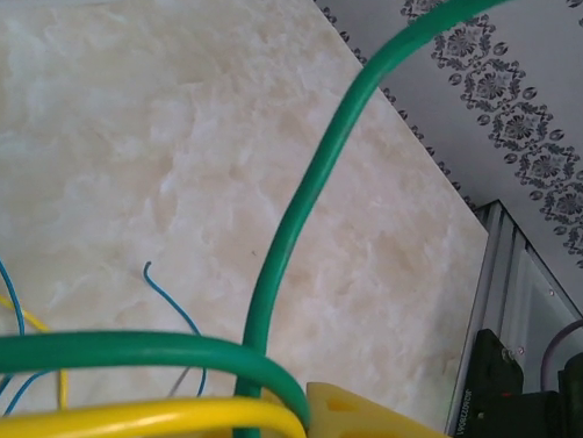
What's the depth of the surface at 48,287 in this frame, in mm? 207
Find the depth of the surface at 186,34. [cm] 33.2
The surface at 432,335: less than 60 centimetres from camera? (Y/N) Y
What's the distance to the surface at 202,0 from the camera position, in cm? 35.8
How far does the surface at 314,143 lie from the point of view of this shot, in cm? 38.0
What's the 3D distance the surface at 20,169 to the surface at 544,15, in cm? 48.6
